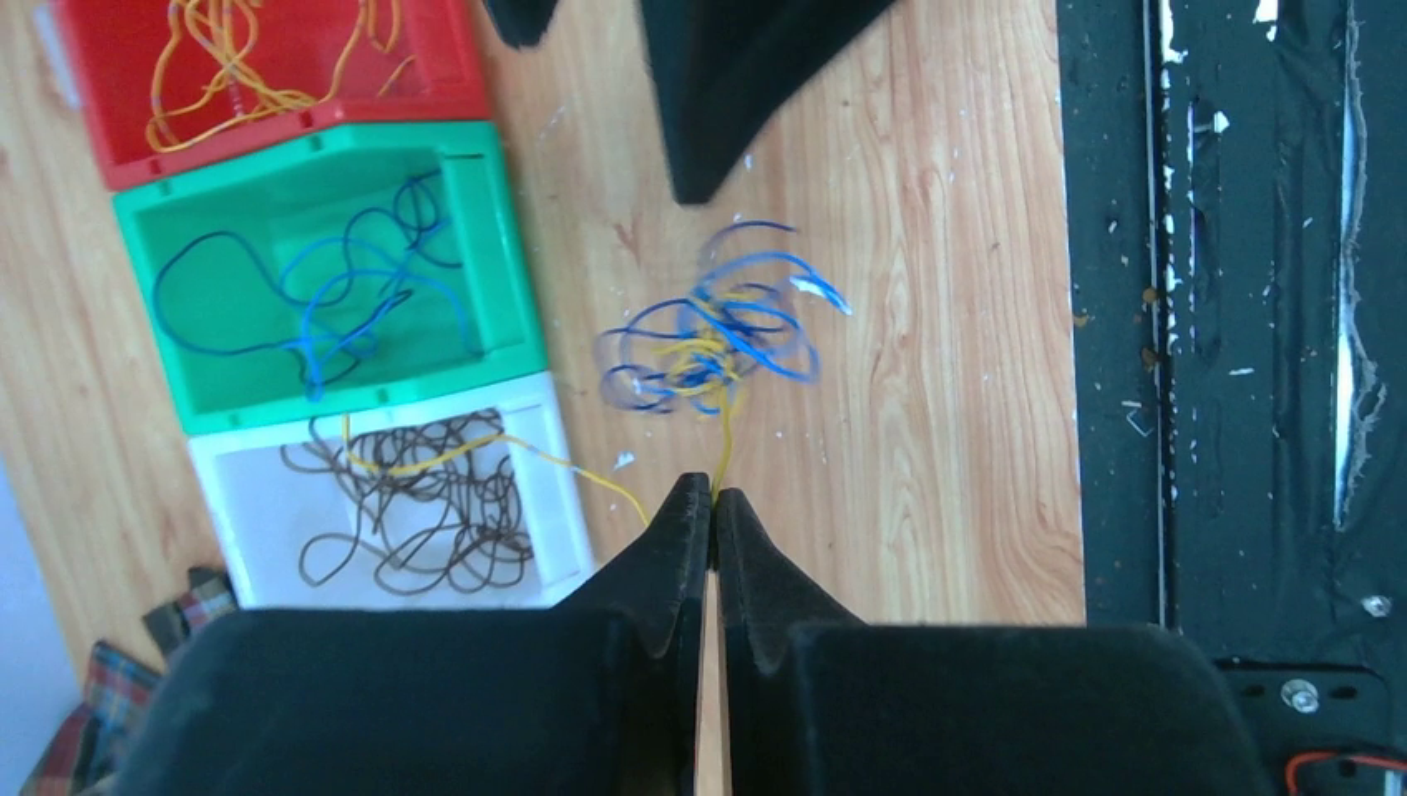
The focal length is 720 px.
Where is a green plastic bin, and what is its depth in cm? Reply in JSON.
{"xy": [281, 198], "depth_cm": 35.9}
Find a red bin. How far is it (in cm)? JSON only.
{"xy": [105, 40], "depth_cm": 33.5}
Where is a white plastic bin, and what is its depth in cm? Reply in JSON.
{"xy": [276, 506], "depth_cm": 39.1}
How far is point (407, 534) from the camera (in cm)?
42.9
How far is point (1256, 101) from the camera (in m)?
0.285
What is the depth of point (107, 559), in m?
0.505
